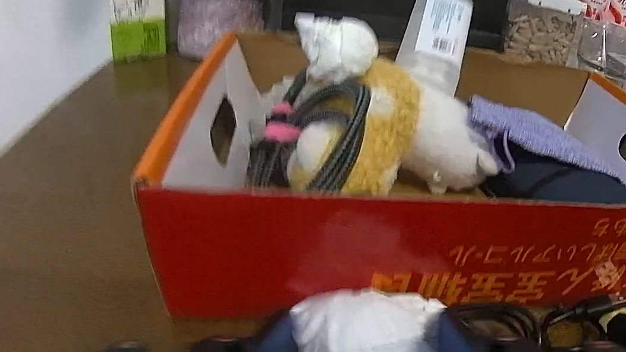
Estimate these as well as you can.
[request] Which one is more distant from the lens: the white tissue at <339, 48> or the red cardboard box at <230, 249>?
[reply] The white tissue, I'd say.
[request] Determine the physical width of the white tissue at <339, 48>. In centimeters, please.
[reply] The white tissue at <339, 48>: about 4.0 cm.
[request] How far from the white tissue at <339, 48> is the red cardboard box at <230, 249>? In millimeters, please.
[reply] Straight line: 119 mm.
